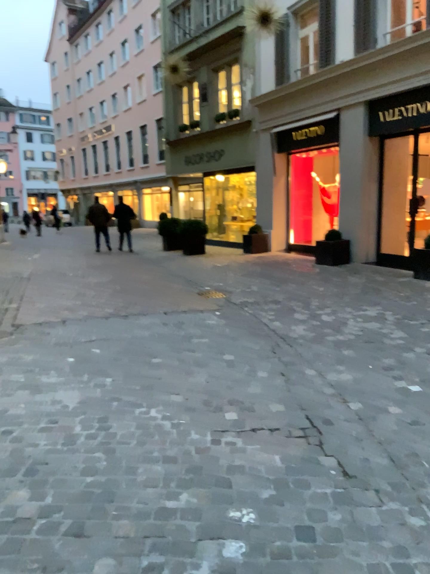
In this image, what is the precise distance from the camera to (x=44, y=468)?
240 cm

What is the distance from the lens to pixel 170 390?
11.1ft

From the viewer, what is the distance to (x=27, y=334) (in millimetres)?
4922

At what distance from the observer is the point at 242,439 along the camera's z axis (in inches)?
106

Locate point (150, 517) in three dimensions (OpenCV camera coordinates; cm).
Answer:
(-27, 100, 202)

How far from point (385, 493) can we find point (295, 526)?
514mm

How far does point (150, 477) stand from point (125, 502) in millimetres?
207

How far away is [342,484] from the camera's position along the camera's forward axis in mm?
2266

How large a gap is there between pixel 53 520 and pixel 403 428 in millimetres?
1952

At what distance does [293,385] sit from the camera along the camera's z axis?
11.5 feet

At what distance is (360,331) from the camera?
482 cm

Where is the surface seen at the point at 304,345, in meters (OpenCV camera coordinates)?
(0.84, 0.60, 4.45)

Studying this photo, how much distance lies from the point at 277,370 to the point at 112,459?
172 centimetres

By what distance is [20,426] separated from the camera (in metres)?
2.87

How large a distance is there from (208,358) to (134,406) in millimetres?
1081

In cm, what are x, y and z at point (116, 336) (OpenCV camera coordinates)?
(-97, 55, 476)

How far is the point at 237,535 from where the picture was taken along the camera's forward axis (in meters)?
1.91

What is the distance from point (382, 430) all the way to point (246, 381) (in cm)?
109
